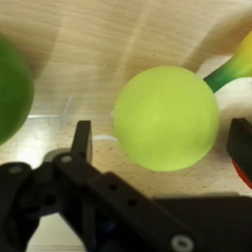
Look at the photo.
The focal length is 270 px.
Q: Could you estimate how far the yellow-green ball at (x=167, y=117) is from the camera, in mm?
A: 135 mm
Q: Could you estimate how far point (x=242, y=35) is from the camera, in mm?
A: 167 mm
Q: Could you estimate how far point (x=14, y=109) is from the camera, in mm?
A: 132 mm
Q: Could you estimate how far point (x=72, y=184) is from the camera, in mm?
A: 103 mm
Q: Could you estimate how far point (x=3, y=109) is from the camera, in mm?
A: 127 mm
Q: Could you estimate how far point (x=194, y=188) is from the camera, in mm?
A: 230 mm
